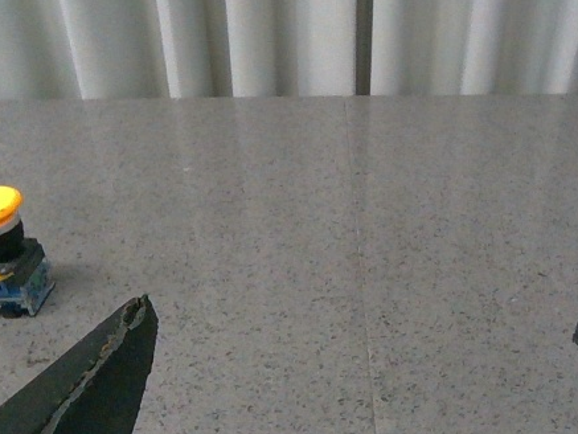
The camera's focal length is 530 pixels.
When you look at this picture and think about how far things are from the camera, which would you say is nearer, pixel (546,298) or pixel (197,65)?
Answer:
pixel (546,298)
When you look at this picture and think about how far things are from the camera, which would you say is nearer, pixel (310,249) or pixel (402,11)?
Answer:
pixel (310,249)
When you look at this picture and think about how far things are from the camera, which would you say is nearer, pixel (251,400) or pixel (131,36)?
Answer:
pixel (251,400)
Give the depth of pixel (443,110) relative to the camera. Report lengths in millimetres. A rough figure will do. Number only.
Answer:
600
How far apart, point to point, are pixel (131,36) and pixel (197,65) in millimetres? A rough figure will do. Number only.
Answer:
90
